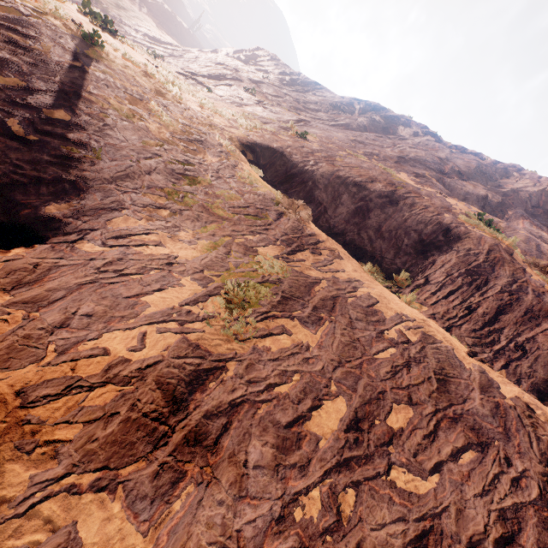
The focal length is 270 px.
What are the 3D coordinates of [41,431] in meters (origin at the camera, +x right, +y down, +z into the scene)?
(-2.29, 1.55, 2.70)

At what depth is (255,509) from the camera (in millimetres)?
2834

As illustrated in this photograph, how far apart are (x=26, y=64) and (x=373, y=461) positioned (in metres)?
10.2

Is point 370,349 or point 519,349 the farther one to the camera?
point 519,349

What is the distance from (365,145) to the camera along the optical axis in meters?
20.2

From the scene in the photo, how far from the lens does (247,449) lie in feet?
10.5

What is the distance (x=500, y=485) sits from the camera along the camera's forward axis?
11.7ft

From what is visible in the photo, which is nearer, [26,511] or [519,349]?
[26,511]

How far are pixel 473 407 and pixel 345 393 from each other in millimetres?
2160

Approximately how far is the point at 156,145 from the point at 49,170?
114 inches

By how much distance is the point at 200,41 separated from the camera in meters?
77.2

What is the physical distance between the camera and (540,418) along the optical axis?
175 inches

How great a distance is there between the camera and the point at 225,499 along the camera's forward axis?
2818 millimetres

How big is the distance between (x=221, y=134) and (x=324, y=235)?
5656 mm

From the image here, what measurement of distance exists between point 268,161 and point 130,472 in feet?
37.0

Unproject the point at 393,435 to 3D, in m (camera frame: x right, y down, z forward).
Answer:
(1.67, 2.26, 3.83)

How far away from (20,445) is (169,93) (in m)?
10.9

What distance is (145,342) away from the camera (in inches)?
148

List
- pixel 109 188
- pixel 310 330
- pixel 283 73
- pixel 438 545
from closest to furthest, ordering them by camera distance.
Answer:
pixel 438 545
pixel 310 330
pixel 109 188
pixel 283 73

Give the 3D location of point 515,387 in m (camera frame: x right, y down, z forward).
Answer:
(4.39, 2.06, 4.97)

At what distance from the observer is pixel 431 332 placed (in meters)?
5.80

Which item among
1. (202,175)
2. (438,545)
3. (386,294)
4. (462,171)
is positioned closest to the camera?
(438,545)

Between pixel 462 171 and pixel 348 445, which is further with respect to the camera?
pixel 462 171
